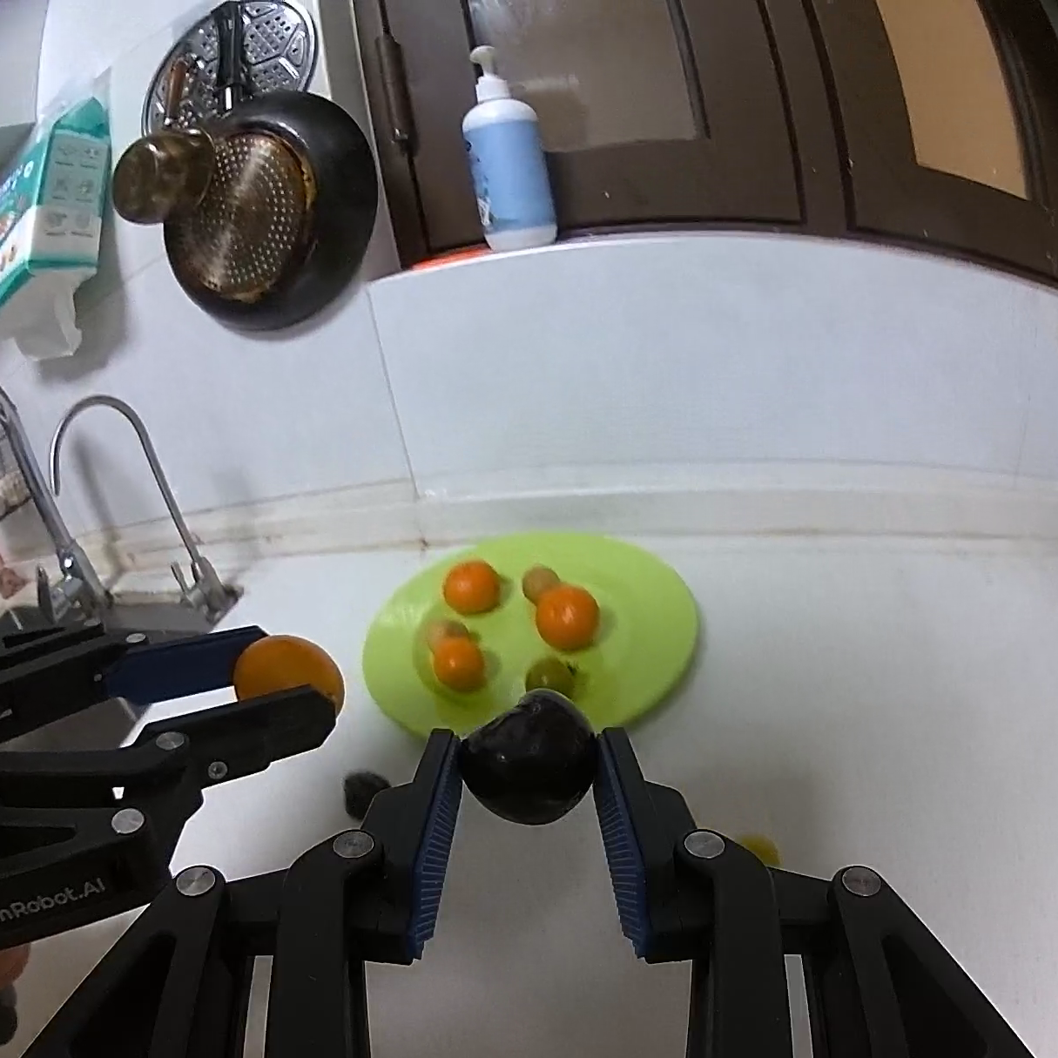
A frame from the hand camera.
Is a finger opening of 12 millimetres too small for the dark fruit at x=530, y=764? Reply YES or NO.
YES
In the picture, is the dark fruit at x=530, y=764 further left or further right than the tap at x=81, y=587?
right
Looking at this image, is the green plate at x=647, y=638 placed to the right or the left of the tap?
right
Tell me whether the dark fruit at x=530, y=764 needs to go down or up in the image to reach the tap.
up
does moving the green plate at x=647, y=638 to the tap mean bringing it closer to the camera or farther from the camera?
farther
Given that the green fruit at x=550, y=674 won't move, must the tap go left or right to reach it?
right
Is the tap a place that the green fruit at x=550, y=674 reaches by moving closer to the camera or farther from the camera?
farther
